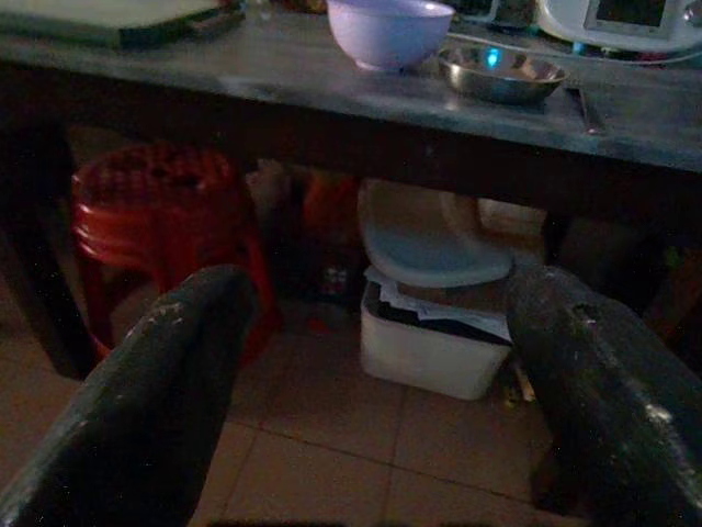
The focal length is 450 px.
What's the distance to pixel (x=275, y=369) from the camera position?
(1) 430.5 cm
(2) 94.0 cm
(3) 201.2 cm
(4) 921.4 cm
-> 2
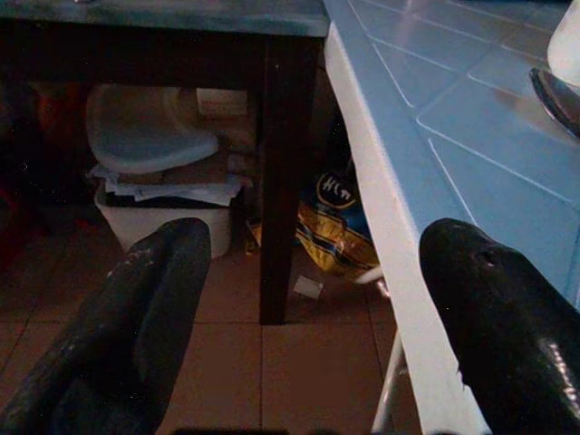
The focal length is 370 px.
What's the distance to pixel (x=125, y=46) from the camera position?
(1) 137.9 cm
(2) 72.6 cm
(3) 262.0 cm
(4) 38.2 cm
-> 4
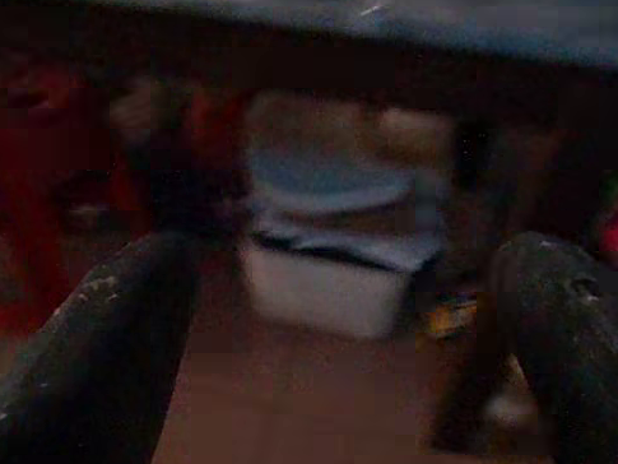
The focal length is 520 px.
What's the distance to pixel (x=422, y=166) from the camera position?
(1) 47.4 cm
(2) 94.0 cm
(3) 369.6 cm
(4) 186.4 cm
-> 2
